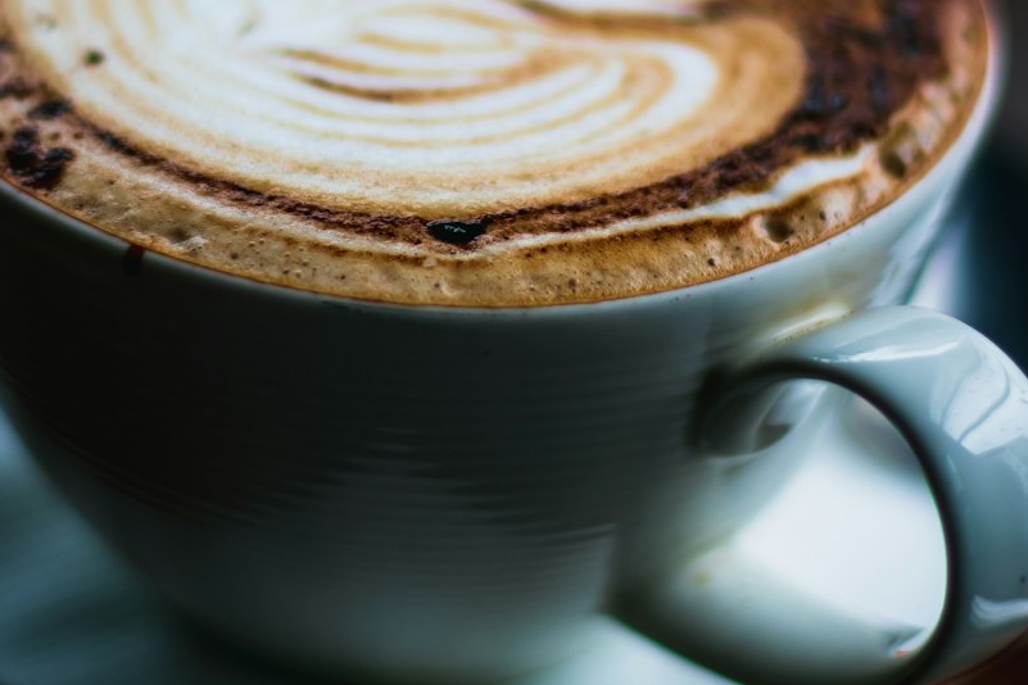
> Range to the white ceramic cup at pixel (505, 444)? Measure in mm.
213
> Range to the cup handle? Measure in mm.
207
> Range to the coffee cup at pixel (462, 203)? Measure in mm.
218
